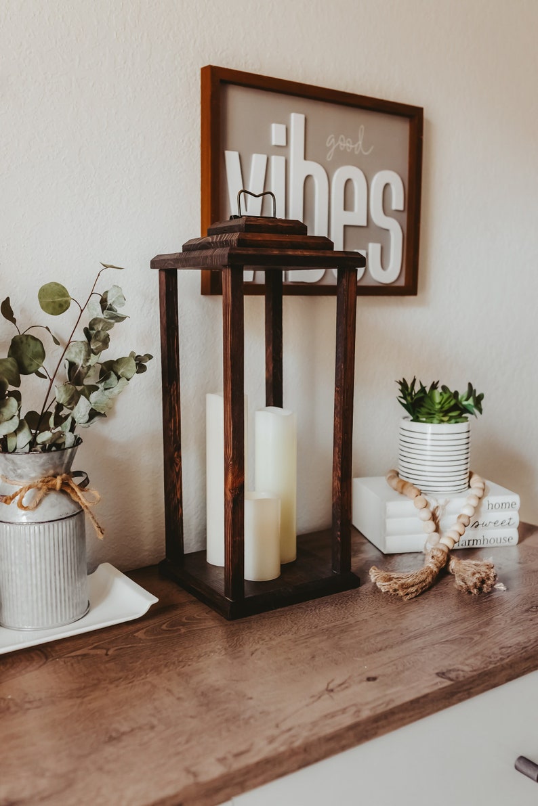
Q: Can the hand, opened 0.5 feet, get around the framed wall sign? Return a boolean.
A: False
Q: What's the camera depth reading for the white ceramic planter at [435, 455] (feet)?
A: 5
